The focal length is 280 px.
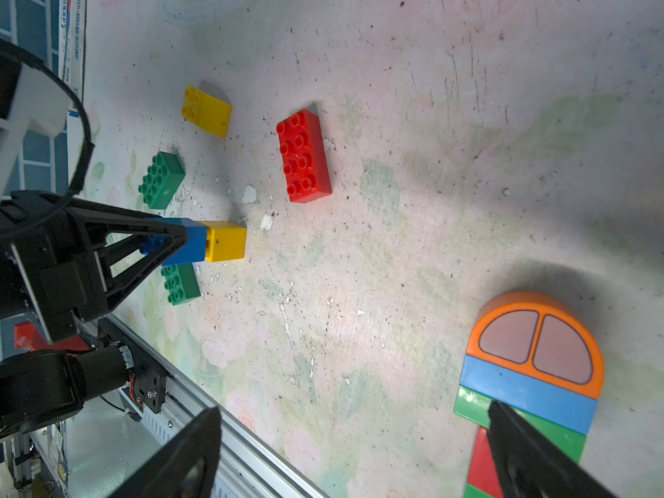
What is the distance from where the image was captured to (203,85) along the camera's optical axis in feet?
1.09

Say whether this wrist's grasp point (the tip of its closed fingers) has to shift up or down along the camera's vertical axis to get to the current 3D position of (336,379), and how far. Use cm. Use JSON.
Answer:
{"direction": "down", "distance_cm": 5.9}

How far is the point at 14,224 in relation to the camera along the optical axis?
160 millimetres

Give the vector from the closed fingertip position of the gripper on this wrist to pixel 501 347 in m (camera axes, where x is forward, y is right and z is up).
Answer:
(0.060, 0.091, 0.001)

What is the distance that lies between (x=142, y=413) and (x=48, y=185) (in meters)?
0.47

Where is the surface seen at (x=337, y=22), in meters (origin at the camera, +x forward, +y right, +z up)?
(0.234, 0.005, 0.172)

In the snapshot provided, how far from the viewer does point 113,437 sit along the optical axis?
0.55 m

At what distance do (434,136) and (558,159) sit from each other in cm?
7.6

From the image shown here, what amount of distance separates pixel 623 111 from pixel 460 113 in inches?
3.28

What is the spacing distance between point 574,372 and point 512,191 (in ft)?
0.33

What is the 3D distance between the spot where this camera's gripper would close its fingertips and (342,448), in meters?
0.20

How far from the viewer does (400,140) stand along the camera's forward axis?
0.21 metres

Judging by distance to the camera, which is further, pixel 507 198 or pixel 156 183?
pixel 156 183

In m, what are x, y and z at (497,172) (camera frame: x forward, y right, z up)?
(0.177, 0.107, 0.046)

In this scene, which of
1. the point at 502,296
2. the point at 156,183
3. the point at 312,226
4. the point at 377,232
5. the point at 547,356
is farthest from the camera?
the point at 156,183

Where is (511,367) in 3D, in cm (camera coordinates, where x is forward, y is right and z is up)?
(15.1, 10.1, -6.2)

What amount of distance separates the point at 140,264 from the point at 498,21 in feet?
0.94

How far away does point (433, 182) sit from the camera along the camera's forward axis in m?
0.20

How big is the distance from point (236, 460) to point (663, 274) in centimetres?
42.4

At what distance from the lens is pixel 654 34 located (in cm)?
13.6

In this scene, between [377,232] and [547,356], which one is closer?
[547,356]

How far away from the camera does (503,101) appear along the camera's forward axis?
173 millimetres

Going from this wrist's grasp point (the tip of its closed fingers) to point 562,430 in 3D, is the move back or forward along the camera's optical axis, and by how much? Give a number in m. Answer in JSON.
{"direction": "forward", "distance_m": 0.045}

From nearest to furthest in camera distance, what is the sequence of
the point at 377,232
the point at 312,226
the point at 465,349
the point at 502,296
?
1. the point at 502,296
2. the point at 465,349
3. the point at 377,232
4. the point at 312,226

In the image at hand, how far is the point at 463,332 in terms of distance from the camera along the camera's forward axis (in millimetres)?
193

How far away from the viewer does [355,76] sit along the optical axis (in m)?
0.23

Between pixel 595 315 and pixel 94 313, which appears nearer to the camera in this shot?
pixel 595 315
